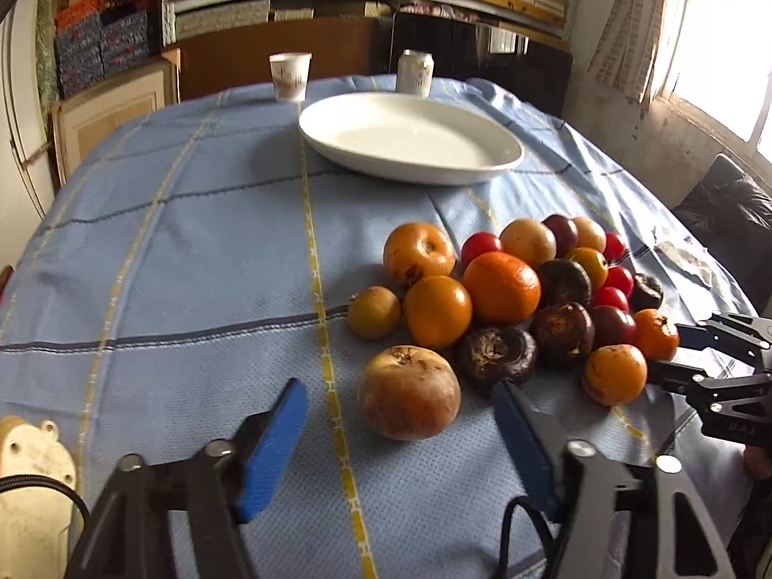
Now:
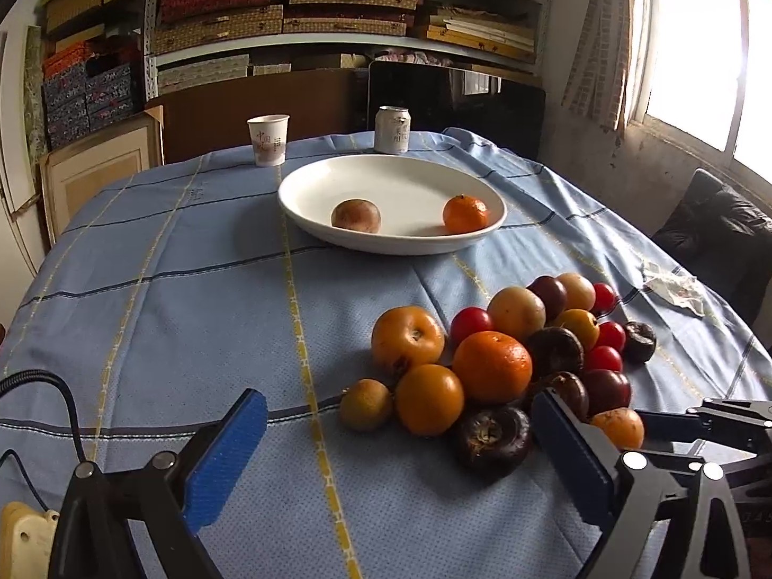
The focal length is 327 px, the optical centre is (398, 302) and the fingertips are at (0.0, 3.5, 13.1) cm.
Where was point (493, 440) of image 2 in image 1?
[498, 357]
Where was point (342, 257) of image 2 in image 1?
[359, 182]
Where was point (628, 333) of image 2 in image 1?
[636, 282]
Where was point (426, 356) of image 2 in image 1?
[437, 268]
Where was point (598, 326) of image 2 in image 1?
[607, 268]
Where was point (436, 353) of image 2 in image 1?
[446, 268]
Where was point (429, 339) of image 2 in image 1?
[440, 254]
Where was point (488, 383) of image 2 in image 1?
[497, 300]
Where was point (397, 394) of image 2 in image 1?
[406, 303]
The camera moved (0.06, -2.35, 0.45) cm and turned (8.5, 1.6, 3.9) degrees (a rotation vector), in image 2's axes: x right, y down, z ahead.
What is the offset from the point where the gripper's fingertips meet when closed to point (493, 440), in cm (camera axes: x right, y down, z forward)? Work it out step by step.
In image 1: (498, 357)
Lens distortion: too large to triangulate
Depth by eye ≈ 15.5 cm
Right of the camera ≈ 5.0 cm
Down from the camera ≈ 7.3 cm
Offset = (right, down, depth) - fingertips = (5.0, 7.3, 15.5) - (0.0, 3.5, 13.1) = (5.0, 3.8, 2.4) cm
Would closing now pinch that exact spot? no
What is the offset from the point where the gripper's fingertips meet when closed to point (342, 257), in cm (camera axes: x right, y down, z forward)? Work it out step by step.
In image 1: (359, 182)
Lens distortion: too large to triangulate
Depth by eye ≈ 29.4 cm
Right of the camera = (x - centre x) · depth / focal length = (342 - 398) · 29.4 / 327 = -5.0 cm
Down from the camera = (y - centre y) · depth / focal length = (257 - 302) · 29.4 / 327 = -4.0 cm
Offset = (right, down, depth) - fingertips = (-5.0, -4.0, 29.4) - (0.0, 3.5, 13.1) = (-5.0, -7.5, 16.3) cm
Would closing now pinch that exact spot? no
